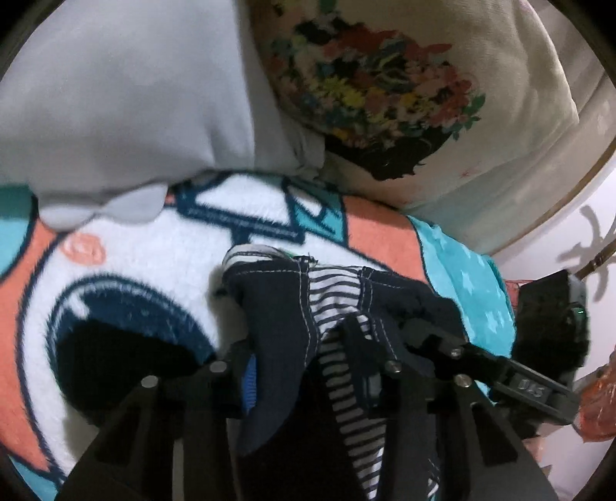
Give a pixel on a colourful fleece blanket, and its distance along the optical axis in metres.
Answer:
[127,261], 0.112 metres

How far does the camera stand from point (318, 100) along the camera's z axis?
0.465 ft

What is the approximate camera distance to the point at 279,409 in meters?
0.088

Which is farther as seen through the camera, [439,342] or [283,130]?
[283,130]

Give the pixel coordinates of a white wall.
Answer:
[570,238]

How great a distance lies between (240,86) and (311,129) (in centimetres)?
8.3

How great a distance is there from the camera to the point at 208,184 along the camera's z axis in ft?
0.545

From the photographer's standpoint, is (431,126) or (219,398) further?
(431,126)

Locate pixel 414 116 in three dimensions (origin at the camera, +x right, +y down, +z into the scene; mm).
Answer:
(80, -103, 137)

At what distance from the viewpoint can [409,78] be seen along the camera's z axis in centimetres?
10.8

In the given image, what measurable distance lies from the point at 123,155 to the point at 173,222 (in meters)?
0.059

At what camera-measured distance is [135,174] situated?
0.110m

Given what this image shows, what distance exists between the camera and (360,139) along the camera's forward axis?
0.564 ft

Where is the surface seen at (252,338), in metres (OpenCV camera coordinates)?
(-0.024, 0.036, 0.100)

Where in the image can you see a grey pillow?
[115,107]

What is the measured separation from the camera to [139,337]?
9.8 cm

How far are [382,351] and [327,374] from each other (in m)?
0.029

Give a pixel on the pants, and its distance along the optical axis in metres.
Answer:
(281, 308), 0.109 metres

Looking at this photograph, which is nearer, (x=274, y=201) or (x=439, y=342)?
(x=439, y=342)

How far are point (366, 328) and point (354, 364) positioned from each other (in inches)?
1.22

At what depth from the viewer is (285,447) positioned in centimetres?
8.2
